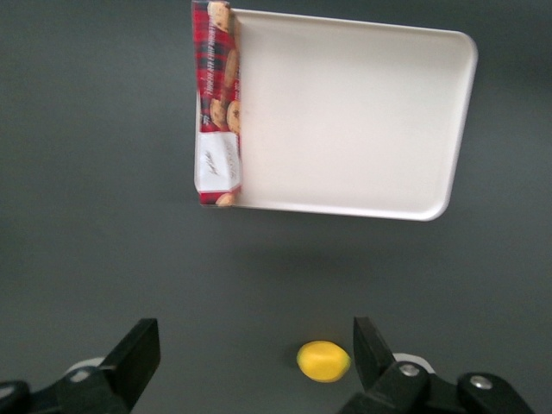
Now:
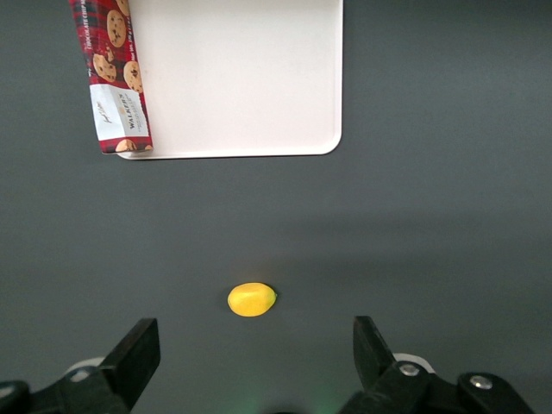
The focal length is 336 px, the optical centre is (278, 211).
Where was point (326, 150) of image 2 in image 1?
[428, 217]
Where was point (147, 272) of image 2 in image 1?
[215, 321]
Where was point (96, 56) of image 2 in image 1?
[213, 101]
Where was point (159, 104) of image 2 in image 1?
[257, 149]
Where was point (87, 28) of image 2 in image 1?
[211, 71]
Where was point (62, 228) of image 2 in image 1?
[128, 269]
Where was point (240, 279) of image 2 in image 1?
[313, 337]
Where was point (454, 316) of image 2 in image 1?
[527, 393]
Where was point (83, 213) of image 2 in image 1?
[153, 255]
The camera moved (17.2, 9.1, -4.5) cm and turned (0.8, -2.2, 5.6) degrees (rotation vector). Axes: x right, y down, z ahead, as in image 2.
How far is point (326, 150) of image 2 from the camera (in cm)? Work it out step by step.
Same point in image 1: (428, 217)
Lens distortion: small
With the camera's turn undone = (428, 217) rotated by (-0.8, 2.2, -5.6) degrees = (444, 206)
Shift in x = 444 − 326 = 118 px
Pixels from centre = 444 − 278 = 166 px
Depth = (focal length × move right − pixels from centre × move ahead) / shift = (336 × 17.2 − 166 × (-4.5)) / 118 = (5779.2 − (-747)) / 118 = 6526.2 / 118 = 55.3 cm
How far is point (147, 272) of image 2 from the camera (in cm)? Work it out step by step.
Same point in image 1: (215, 321)
Lens distortion: small
With the camera's turn undone = (215, 321) rotated by (-0.8, 2.2, -5.6) degrees = (239, 331)
Shift in x = 239 − 147 = 92 px
Pixels from centre = 239 − 278 = -39 px
Depth = (focal length × move right − pixels from centre × move ahead) / shift = (336 × 17.2 − (-39) × (-4.5)) / 92 = (5779.2 − 175.5) / 92 = 5603.7 / 92 = 60.9 cm
